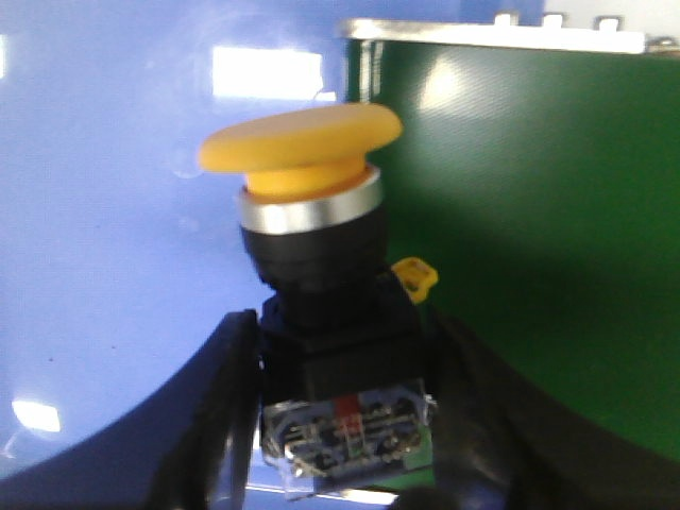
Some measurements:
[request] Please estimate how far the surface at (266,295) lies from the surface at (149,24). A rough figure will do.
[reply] Approx. 4 inches
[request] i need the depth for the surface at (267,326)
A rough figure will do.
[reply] Approx. 4 inches
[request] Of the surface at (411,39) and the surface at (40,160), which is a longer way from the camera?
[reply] The surface at (40,160)
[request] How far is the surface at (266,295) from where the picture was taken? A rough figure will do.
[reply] Approx. 8 inches
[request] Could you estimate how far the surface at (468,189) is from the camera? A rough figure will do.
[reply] Approx. 6 inches
